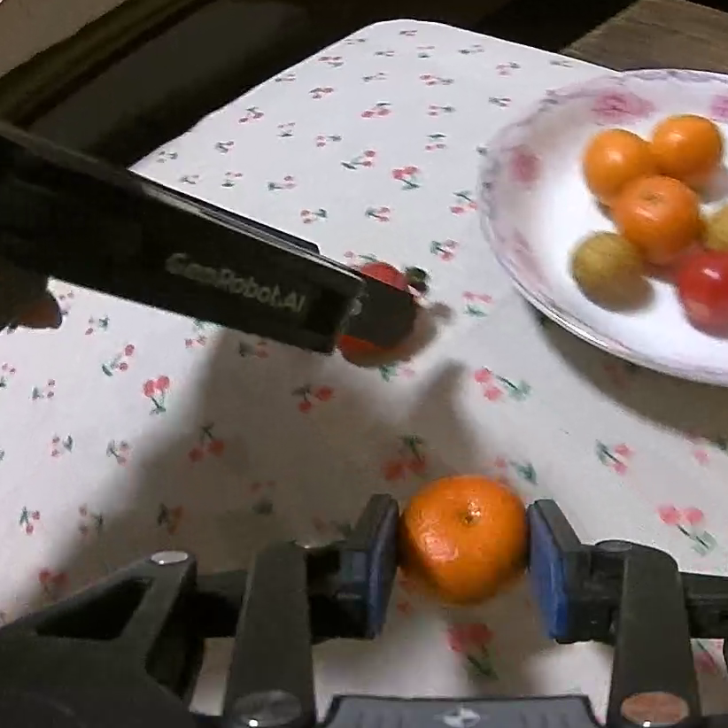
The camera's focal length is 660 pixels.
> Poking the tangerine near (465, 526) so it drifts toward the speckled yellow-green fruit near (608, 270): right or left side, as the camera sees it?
left
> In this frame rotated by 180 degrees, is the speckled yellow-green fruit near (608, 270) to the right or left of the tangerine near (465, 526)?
left
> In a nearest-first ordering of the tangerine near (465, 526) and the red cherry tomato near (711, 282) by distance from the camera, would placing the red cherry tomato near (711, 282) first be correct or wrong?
wrong
